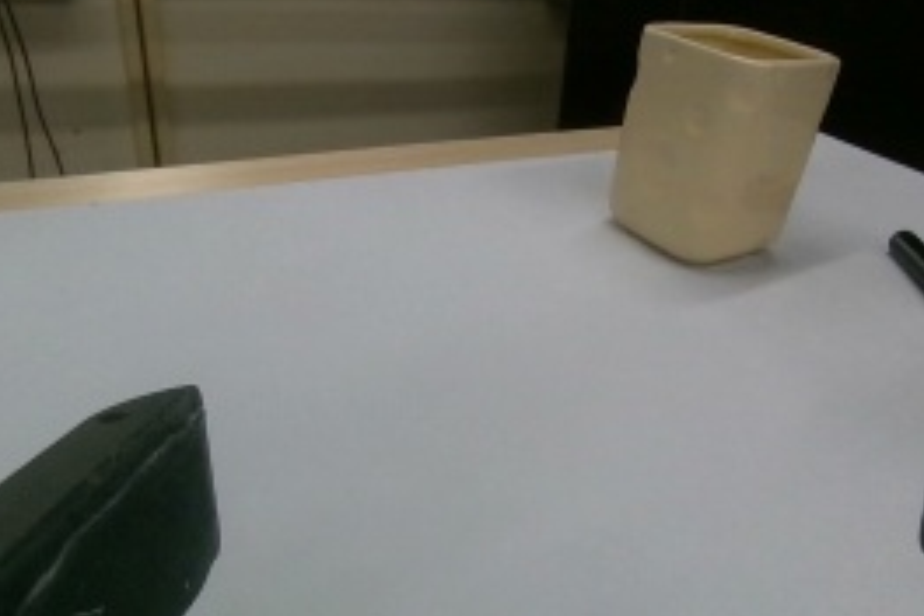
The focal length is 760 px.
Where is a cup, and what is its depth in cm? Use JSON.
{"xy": [733, 89], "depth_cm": 35.6}
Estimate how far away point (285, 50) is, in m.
1.501
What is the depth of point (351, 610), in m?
0.203
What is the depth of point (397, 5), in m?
1.594
